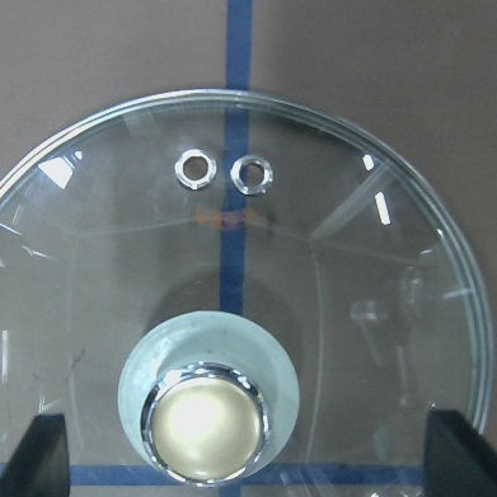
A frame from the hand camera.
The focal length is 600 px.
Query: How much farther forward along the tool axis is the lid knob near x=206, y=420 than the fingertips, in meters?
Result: 0.035 m.
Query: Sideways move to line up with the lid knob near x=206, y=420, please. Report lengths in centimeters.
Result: Left by 1.1 cm.
